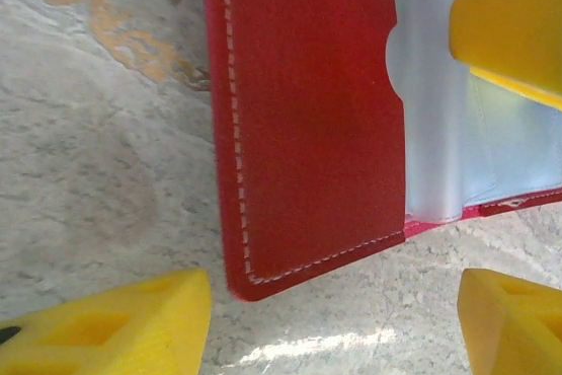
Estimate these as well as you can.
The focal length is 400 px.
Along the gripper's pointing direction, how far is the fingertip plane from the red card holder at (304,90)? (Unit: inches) 1.0 inches.
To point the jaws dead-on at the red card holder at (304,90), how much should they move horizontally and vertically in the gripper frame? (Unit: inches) Left 0.3 inches, then up 1.6 inches.
